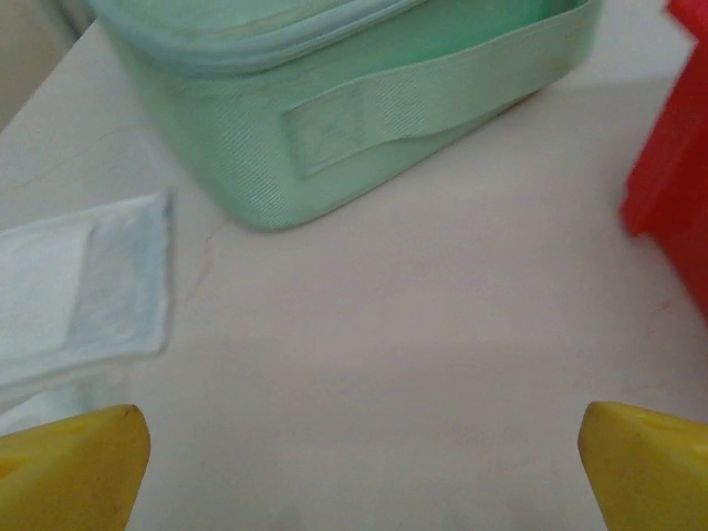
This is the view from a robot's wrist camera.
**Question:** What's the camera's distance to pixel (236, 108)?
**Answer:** 6.2 in from the camera.

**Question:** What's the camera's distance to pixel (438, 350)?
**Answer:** 6.3 in from the camera.

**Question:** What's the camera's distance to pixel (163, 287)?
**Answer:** 7.7 in from the camera.

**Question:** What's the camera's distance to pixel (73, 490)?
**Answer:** 2.8 in from the camera.

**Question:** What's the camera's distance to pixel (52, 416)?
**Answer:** 6.3 in from the camera.

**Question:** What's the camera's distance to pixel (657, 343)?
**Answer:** 5.9 in from the camera.

